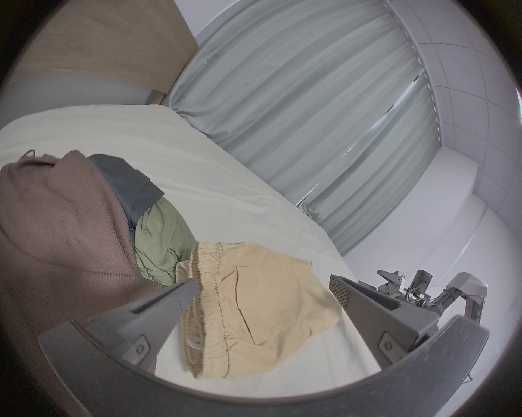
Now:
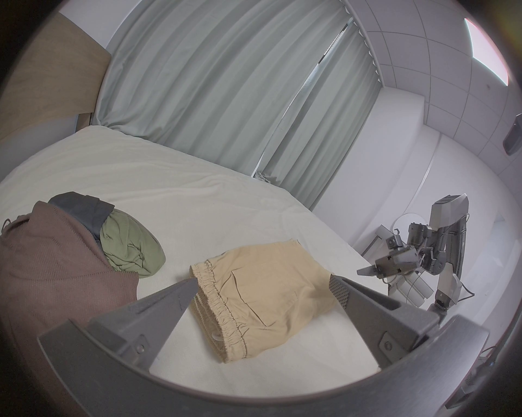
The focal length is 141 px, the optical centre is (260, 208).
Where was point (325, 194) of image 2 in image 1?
[361, 245]
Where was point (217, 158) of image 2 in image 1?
[269, 179]
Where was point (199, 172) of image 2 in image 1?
[252, 187]
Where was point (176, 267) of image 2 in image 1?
hidden
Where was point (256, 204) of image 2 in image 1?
[298, 238]
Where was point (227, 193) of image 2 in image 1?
[274, 218]
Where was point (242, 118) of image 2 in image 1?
[304, 147]
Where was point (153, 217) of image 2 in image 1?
[201, 221]
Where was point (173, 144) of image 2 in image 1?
[233, 152]
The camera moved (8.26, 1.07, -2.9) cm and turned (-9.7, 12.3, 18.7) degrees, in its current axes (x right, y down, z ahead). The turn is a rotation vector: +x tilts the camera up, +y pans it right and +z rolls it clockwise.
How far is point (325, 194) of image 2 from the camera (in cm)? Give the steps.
In image 1: (361, 245)
Lens distortion: too large to triangulate
Depth: about 216.9 cm
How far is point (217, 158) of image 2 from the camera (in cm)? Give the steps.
In image 1: (269, 179)
Lens distortion: small
With the camera's turn undone = (269, 179) rotated by (9.7, -12.3, -18.7) degrees = (224, 156)
Parallax in x = 224 - 217 = 7 px, too small to triangulate
Depth: about 116.6 cm
